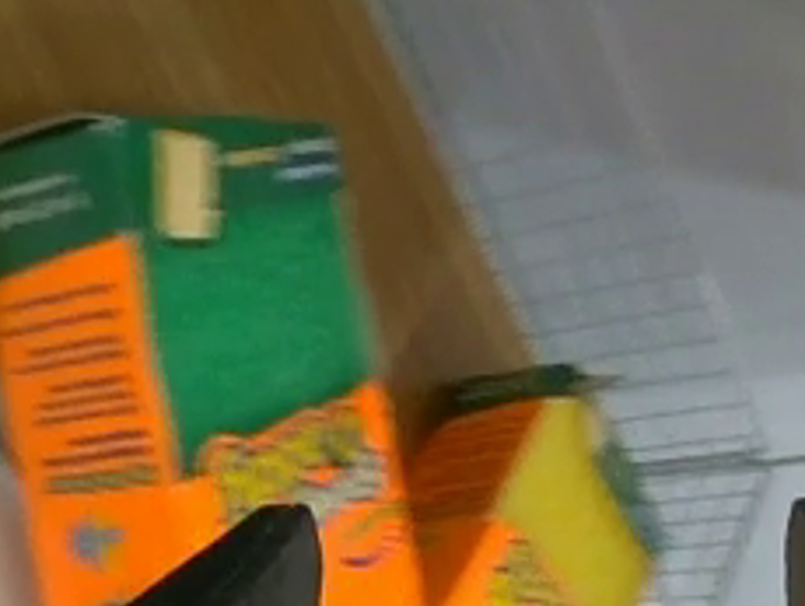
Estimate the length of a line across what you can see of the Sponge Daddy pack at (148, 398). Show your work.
Actual size ~ 7.9 cm
Edge pixels: (8, 427), (371, 352)
Apparent size = sqrt((371 - 8)**2 + (427 - 352)**2) = 371 px
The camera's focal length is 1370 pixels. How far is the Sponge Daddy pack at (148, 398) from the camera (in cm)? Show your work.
Distance from the camera = focal length * actual size / apparent size = 1370 * 7.9 / 371 = 29.2 cm
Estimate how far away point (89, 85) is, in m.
0.32
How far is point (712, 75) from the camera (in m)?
0.46
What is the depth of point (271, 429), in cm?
28.4
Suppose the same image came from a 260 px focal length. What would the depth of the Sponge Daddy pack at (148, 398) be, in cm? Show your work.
Distance from the camera = focal length * actual size / apparent size = 260 * 7.9 / 371 = 5.5 cm
